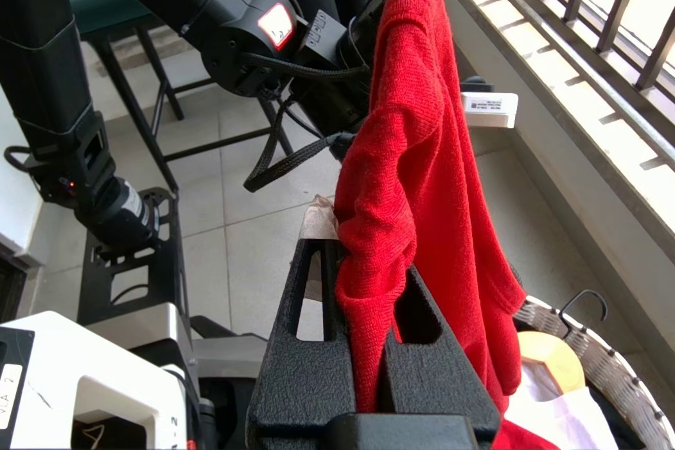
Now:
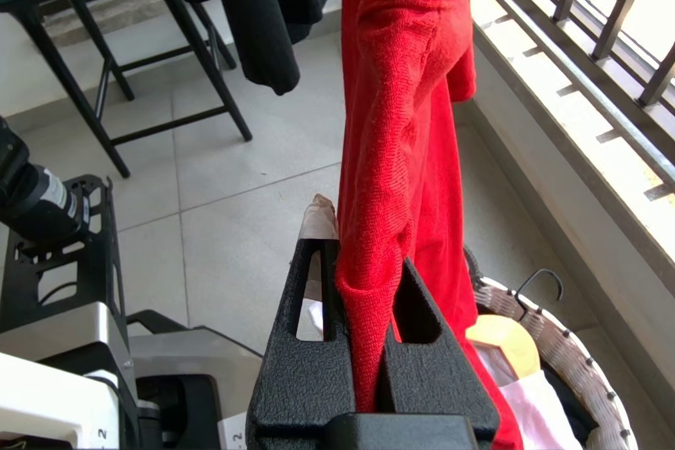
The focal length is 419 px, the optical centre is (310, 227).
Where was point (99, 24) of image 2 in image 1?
[158, 50]
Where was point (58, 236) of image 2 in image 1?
[133, 242]
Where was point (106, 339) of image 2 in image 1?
[175, 336]
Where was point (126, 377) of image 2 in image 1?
[191, 373]
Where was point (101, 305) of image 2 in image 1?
[170, 306]
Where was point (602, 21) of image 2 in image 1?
[646, 52]
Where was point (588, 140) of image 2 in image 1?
[632, 167]
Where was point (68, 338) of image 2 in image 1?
[142, 334]
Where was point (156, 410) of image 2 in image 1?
[212, 407]
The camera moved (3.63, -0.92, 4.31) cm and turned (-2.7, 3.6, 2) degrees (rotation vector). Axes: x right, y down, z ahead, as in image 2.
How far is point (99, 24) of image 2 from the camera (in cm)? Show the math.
In image 1: (158, 50)
Lens distortion: small
With the camera's turn undone = (158, 50) rotated by (2.7, -3.6, -2) degrees = (117, 27)
Shift in x = 117 - 99 = 18 px
Pixels from centre = 117 - 310 = -193 px
Depth = (focal length * move right - pixels from centre * move ahead) / shift = (419 * 3.63 - (-193) * 4.31) / 18 = (1520.97 - (-831.83)) / 18 = 2352.8 / 18 = 130.7 cm
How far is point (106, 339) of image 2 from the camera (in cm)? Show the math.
In image 1: (175, 336)
Lens distortion: small
With the camera's turn undone = (175, 336) rotated by (2.7, -3.6, -2) degrees = (151, 322)
Shift in x = 151 - 106 = 45 px
Pixels from centre = 151 - 310 = -159 px
Depth = (focal length * move right - pixels from centre * move ahead) / shift = (419 * 3.63 - (-159) * 4.31) / 45 = (1520.97 - (-685.29)) / 45 = 2206.26 / 45 = 49.0 cm
